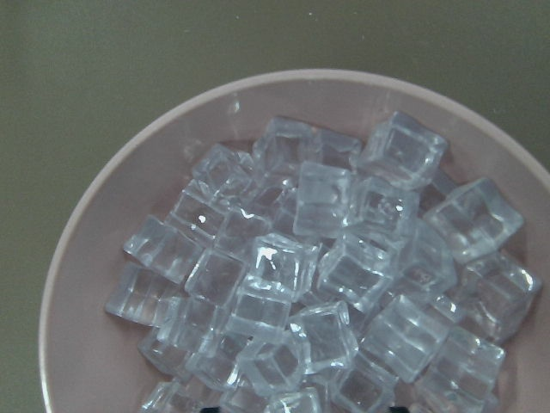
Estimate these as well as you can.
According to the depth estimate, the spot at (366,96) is 5.5 inches from the camera.
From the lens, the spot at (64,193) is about 10.0 inches away.
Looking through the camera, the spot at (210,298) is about 7.0 inches away.
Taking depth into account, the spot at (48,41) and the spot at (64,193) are 3.8 inches apart.
